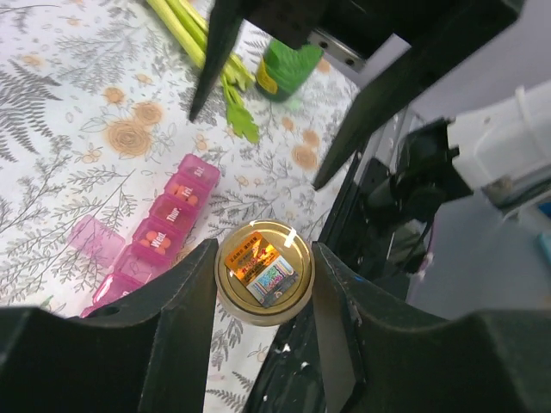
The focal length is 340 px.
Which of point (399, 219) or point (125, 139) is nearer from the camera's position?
point (125, 139)

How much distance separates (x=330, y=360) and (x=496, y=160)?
301 mm

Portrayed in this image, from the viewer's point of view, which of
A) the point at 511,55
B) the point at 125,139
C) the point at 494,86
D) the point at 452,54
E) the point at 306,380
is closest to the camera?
the point at 452,54

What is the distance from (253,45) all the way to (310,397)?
475 millimetres

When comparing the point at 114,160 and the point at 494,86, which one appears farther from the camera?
the point at 494,86

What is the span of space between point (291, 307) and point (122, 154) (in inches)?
10.88

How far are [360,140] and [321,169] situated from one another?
2.8 centimetres

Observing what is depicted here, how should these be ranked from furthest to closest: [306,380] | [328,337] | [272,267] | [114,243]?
[306,380]
[114,243]
[272,267]
[328,337]

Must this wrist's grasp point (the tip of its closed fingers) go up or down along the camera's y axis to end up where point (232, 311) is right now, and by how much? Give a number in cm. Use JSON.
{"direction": "down", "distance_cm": 2.0}

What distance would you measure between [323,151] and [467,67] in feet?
1.00

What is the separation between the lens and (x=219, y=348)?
0.978ft

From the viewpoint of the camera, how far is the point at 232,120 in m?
0.42

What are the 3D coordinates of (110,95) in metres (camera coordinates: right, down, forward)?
(-0.170, -0.123, 0.360)

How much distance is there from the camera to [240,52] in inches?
19.30

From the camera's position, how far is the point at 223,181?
0.38m

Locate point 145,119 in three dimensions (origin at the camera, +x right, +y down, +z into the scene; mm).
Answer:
(-134, -99, 368)

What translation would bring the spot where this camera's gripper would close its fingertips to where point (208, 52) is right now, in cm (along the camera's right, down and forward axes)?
(-2.8, -9.6, 1.7)

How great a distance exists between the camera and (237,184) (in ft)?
1.26

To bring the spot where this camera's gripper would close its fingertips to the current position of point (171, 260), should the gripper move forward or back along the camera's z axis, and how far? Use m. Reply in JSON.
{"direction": "forward", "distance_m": 0.150}

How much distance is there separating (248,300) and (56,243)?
0.735 ft

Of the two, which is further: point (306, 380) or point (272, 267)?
point (306, 380)

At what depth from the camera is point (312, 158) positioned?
0.46 m

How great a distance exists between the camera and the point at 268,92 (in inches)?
18.10

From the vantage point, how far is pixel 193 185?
0.33 metres

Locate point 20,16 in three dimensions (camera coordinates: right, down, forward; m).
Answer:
(-0.261, -0.203, 0.352)

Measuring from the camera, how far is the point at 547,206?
2.226 ft

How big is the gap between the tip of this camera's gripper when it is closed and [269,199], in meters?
0.25
